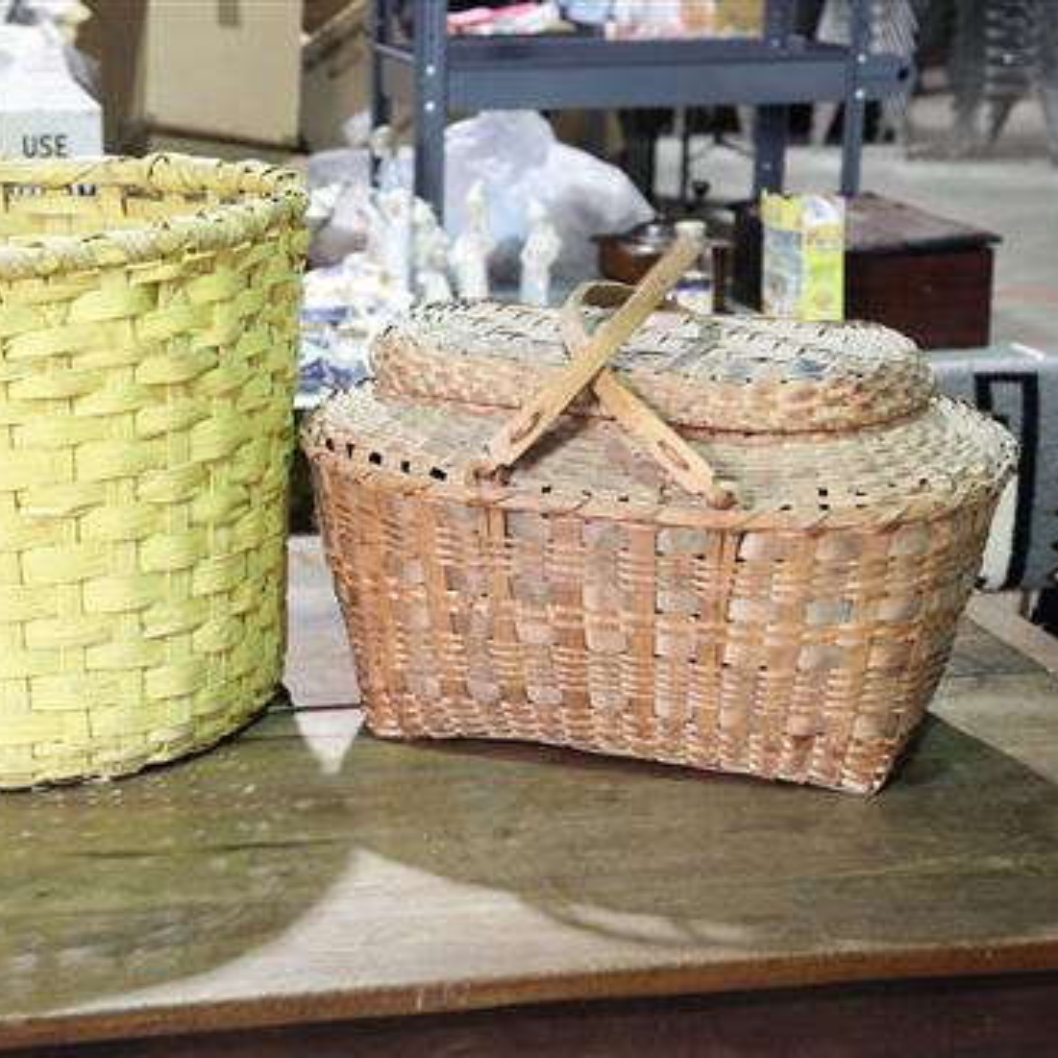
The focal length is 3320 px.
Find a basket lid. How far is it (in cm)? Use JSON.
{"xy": [667, 367], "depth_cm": 202.9}
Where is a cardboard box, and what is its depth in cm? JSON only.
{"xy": [27, 116], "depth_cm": 374.6}
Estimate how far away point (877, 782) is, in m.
2.046
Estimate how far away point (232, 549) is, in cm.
208.1
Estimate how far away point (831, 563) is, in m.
1.950
